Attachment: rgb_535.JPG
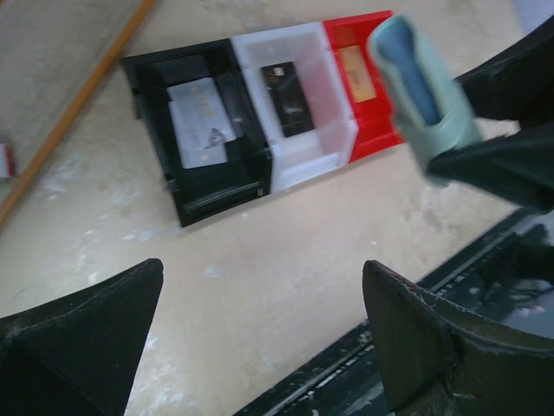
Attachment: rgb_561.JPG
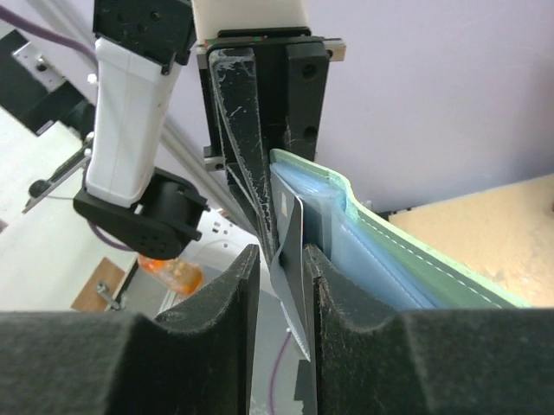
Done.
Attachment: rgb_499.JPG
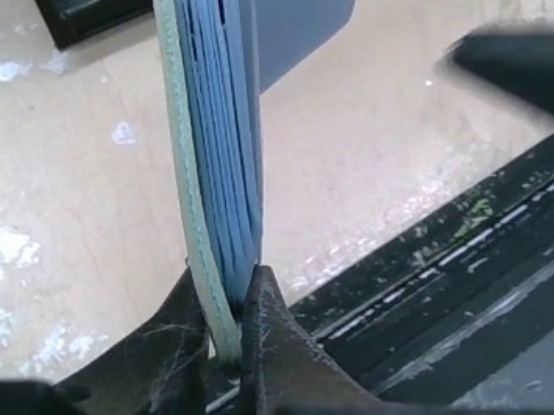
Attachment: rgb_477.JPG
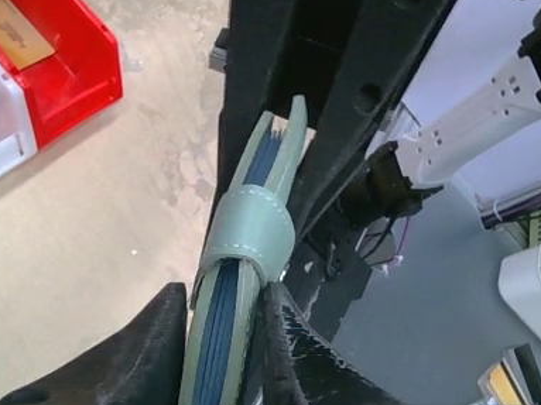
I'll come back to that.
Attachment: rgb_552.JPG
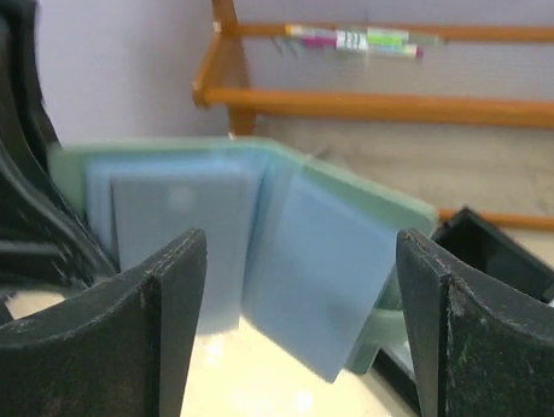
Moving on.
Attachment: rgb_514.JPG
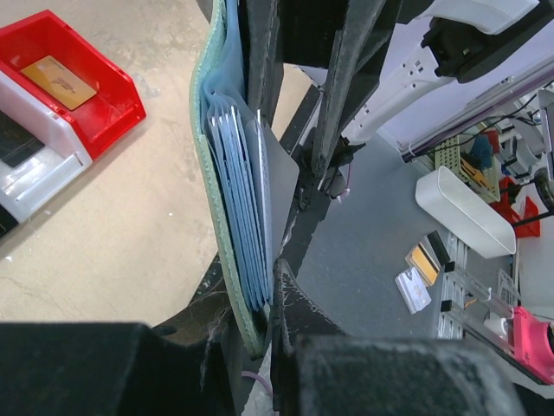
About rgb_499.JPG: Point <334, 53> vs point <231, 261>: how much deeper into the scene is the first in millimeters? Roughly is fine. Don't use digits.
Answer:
three hundred sixty-one millimetres
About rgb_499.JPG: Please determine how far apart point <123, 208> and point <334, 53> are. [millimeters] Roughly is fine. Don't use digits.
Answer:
two hundred five millimetres
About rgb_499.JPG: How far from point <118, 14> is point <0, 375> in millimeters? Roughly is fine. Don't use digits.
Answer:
two hundred sixty-four millimetres
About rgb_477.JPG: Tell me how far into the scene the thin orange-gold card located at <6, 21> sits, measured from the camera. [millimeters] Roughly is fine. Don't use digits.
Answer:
five hundred fifty-three millimetres
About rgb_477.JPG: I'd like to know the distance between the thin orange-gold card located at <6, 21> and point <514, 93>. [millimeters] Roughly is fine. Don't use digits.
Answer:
five hundred six millimetres
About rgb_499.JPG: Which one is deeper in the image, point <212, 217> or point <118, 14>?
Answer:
point <118, 14>
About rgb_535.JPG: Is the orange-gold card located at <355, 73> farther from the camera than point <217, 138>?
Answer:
yes
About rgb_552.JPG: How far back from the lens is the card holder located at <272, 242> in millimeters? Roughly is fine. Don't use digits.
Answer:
two hundred twelve millimetres
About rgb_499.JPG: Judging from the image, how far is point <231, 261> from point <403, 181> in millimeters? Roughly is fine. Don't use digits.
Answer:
four hundred two millimetres
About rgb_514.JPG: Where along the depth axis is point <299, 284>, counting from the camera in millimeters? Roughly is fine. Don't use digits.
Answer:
six hundred twenty-one millimetres
